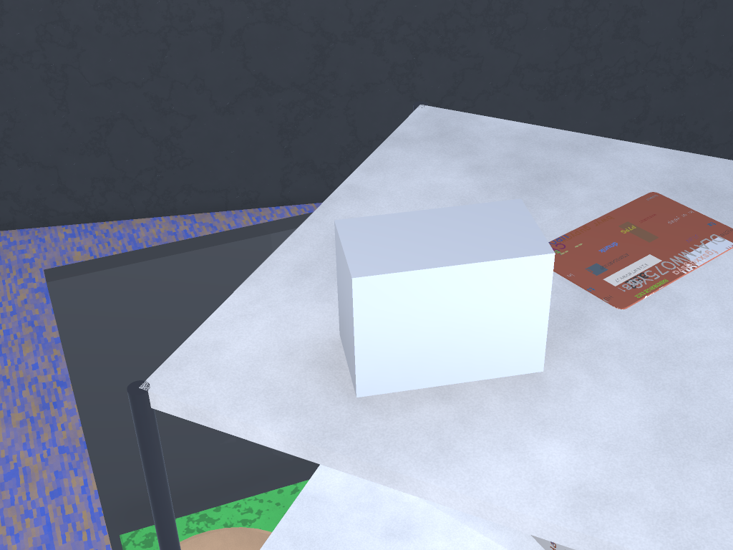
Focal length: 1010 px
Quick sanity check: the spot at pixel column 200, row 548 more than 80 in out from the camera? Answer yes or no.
No.
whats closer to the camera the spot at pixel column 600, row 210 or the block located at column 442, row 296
The block located at column 442, row 296.
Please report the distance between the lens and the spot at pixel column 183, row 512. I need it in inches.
39.4 in.
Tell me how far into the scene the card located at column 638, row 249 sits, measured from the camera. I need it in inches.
17.4 in.
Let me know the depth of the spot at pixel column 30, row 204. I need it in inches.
119.4 in.
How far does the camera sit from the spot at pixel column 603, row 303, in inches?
16.2 in.
